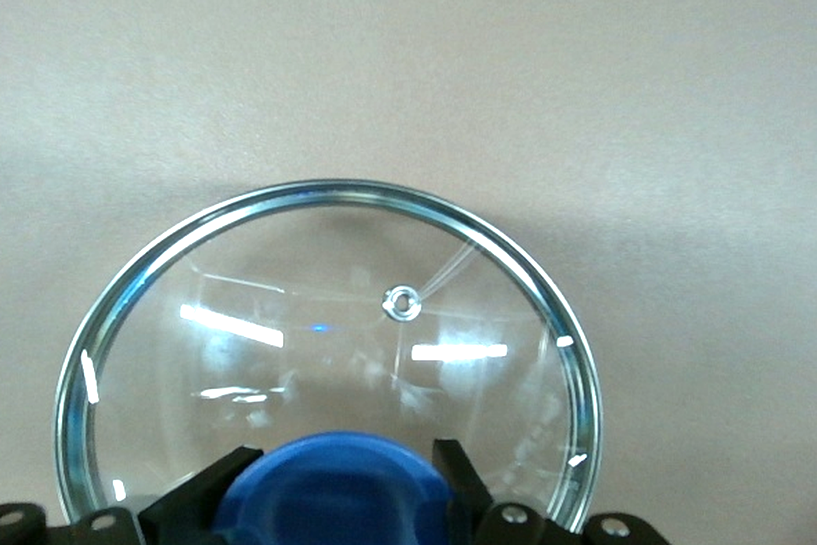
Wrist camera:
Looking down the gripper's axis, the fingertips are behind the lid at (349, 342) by 62 millimetres.
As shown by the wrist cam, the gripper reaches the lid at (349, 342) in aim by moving up.
